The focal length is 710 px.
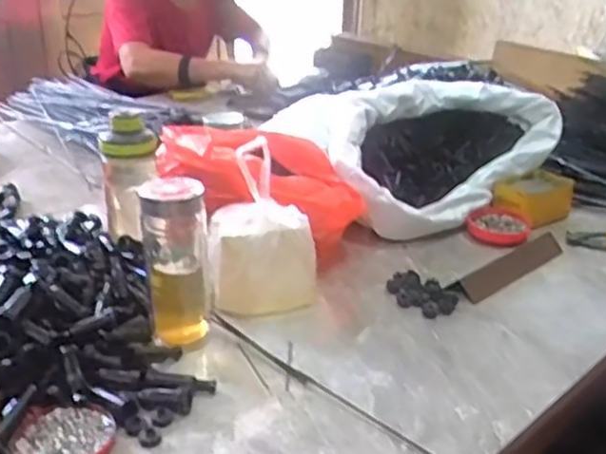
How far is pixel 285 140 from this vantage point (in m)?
1.012

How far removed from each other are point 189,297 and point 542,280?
1.472ft

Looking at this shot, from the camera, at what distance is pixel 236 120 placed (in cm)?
115.8

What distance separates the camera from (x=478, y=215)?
1.029 meters

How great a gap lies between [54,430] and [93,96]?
961 millimetres

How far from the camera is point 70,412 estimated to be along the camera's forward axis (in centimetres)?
64.4

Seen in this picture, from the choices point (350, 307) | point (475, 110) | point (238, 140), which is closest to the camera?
point (350, 307)

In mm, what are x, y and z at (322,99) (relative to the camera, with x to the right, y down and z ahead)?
(32, -205, 1137)

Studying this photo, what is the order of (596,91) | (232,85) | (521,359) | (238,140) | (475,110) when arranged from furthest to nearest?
(232,85)
(596,91)
(475,110)
(238,140)
(521,359)

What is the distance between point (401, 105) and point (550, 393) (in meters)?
0.533

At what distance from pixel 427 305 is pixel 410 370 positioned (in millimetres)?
123

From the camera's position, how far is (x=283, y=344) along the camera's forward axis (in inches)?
29.97

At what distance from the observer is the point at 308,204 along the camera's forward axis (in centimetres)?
87.4

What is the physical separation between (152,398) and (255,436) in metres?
0.103

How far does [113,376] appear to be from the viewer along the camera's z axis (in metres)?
0.687

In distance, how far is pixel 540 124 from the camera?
1.109 meters

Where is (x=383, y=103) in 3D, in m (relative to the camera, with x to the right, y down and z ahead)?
(0.124, -0.190, 1.082)

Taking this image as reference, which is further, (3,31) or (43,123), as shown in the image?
(3,31)

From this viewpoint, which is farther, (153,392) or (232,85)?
(232,85)

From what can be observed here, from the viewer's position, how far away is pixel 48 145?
1.310 m

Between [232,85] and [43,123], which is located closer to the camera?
[43,123]

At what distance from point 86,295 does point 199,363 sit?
5.37 inches

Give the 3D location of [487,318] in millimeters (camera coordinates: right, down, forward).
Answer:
(215, 107, 819)
